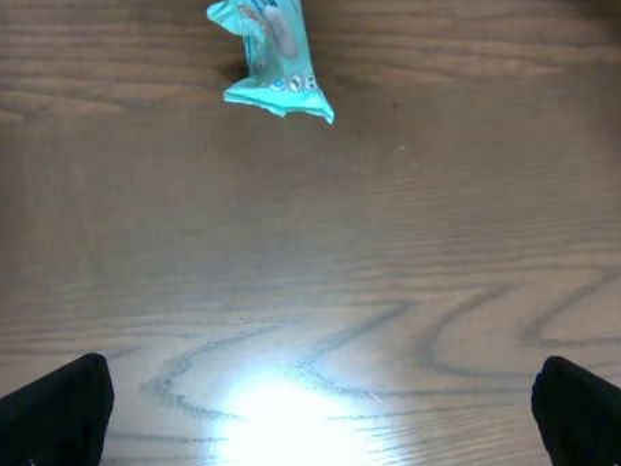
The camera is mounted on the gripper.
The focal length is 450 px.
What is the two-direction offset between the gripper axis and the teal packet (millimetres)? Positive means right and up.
[-43, 68]
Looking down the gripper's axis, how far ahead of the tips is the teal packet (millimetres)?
280
